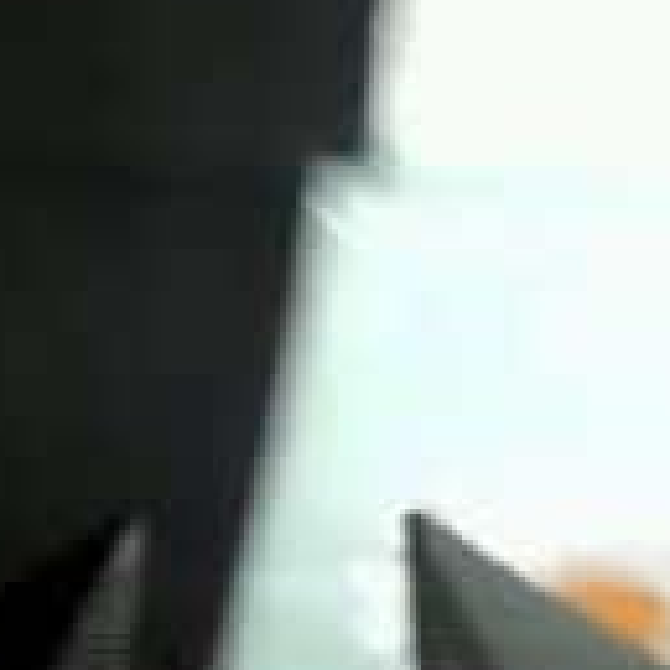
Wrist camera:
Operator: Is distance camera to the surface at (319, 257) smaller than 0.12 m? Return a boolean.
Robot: False
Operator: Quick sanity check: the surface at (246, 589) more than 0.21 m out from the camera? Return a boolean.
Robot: True
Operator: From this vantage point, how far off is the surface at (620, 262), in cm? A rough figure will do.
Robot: ~25 cm.
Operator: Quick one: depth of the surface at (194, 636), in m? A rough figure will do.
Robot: ~0.34 m.
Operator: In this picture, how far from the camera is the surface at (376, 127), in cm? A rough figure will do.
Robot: ~24 cm.
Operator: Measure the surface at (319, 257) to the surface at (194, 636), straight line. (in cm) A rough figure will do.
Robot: ~14 cm.
